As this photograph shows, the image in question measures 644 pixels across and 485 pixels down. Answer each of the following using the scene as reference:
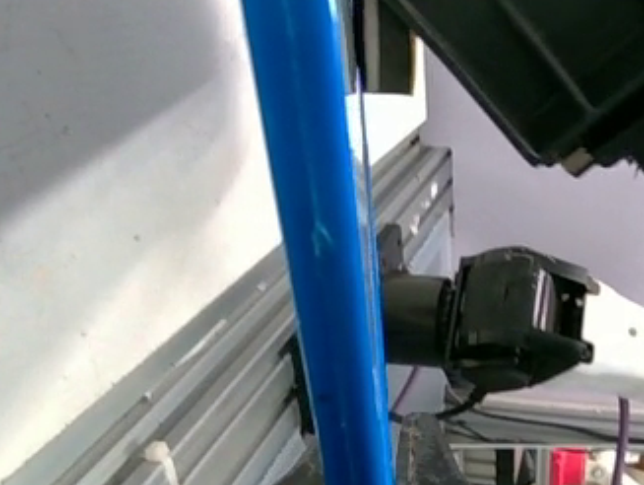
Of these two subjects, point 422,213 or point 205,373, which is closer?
point 205,373

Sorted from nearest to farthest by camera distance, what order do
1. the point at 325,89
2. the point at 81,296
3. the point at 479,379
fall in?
the point at 325,89, the point at 81,296, the point at 479,379

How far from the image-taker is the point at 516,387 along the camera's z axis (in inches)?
18.21

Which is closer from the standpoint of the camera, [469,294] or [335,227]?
[335,227]

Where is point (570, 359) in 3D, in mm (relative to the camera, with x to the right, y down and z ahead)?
(149, 70, 446)

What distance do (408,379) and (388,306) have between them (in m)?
0.172

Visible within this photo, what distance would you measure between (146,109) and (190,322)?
90 millimetres

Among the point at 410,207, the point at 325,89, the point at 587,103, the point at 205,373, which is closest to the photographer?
the point at 325,89

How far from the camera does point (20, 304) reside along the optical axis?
248 millimetres

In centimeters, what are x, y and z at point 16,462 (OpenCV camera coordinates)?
(-9.4, 6.8, 24.5)

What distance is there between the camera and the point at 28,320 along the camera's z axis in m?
0.250

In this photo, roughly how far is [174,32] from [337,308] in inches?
10.96

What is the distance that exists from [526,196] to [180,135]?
1.667ft

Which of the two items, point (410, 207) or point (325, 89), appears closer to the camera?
point (325, 89)

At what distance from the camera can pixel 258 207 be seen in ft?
1.307

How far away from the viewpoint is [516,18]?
22.5 centimetres

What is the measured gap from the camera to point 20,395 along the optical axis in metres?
0.247

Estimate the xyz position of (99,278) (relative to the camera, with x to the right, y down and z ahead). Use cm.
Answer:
(-7.7, 1.4, 28.3)

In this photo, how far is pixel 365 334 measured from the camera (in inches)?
2.76

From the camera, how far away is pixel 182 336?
0.335 m

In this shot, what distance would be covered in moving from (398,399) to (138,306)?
0.388 m

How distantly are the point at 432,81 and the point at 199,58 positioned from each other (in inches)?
16.96

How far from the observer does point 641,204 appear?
72.8 centimetres
